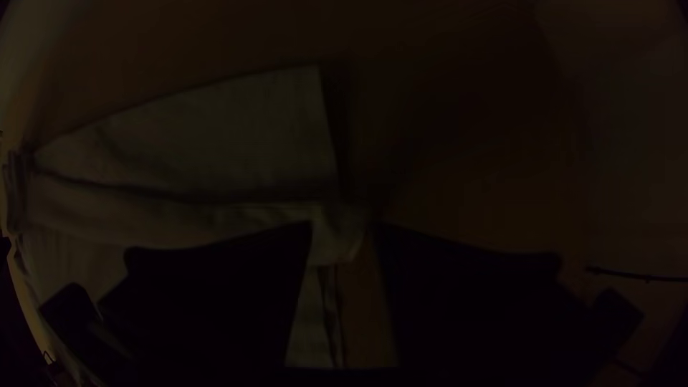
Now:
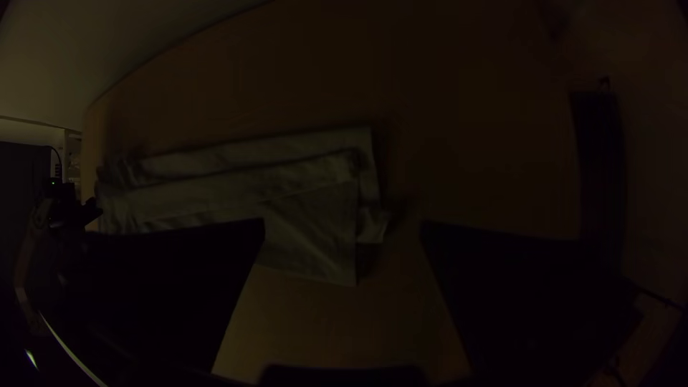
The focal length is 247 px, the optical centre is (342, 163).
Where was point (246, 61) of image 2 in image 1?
[158, 10]
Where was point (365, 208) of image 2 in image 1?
[314, 205]
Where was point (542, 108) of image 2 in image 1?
[535, 70]
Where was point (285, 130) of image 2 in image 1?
[188, 87]
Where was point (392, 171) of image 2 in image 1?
[355, 141]
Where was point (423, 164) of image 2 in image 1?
[404, 129]
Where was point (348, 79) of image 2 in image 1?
[286, 15]
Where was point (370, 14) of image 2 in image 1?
out of view
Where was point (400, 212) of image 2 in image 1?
[373, 209]
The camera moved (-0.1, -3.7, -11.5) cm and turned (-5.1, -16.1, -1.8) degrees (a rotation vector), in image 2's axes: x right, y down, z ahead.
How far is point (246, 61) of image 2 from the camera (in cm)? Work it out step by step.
Match in image 1: (158, 10)
Lens distortion: too large to triangulate
Depth by eye ≈ 31.3 cm
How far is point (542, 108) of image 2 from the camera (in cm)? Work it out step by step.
Match in image 1: (535, 70)
Lens distortion: too large to triangulate
Depth by eye ≈ 22.9 cm
